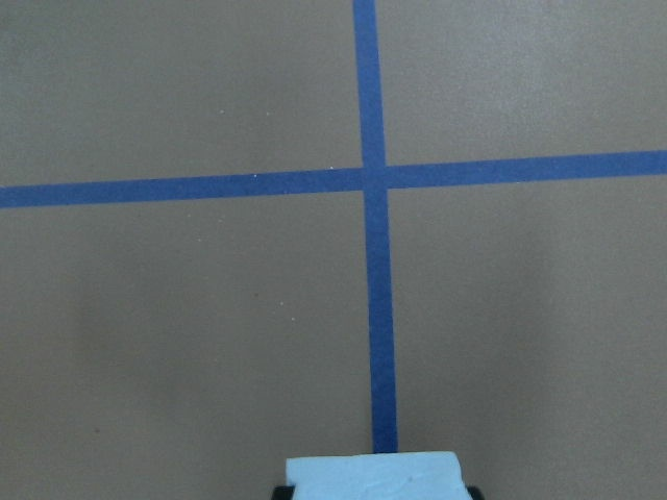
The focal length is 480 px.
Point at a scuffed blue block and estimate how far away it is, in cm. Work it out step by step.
Pixel: (429, 474)
Edge pixels: (287, 476), (460, 476)
Span in pixels = 460 - 287 = 173 px
Actual span ~ 5.3 cm
Depth = focal length * actual span / span in pixels = 480 * 5.3 / 173 = 14.7 cm
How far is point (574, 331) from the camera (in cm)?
19.0
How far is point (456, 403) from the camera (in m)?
0.191
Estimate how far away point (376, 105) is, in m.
0.208
